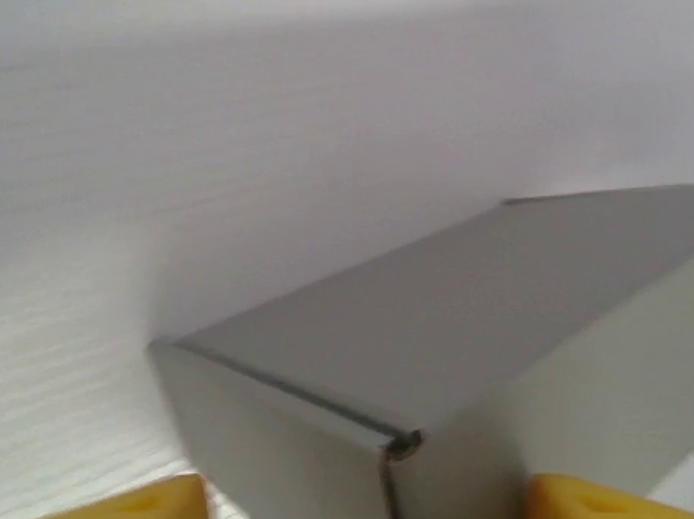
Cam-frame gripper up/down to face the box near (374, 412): Up
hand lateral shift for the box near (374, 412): 2 millimeters to the right
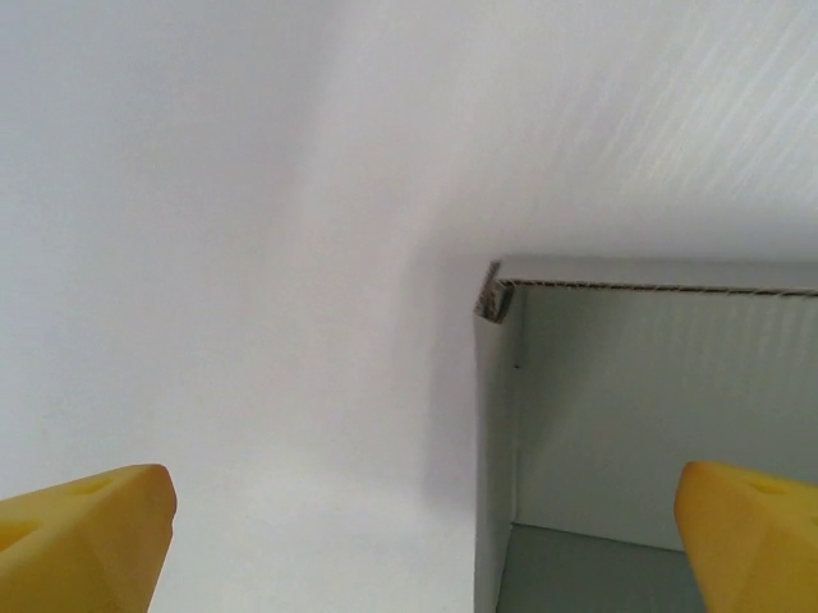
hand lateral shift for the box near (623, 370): 63 millimeters to the right
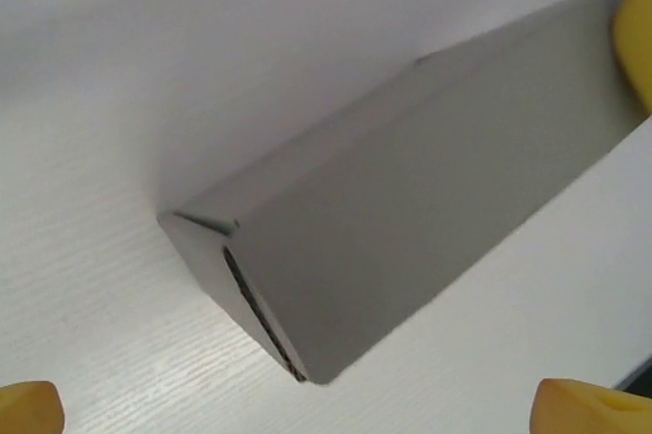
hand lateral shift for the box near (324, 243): 9 millimeters to the right
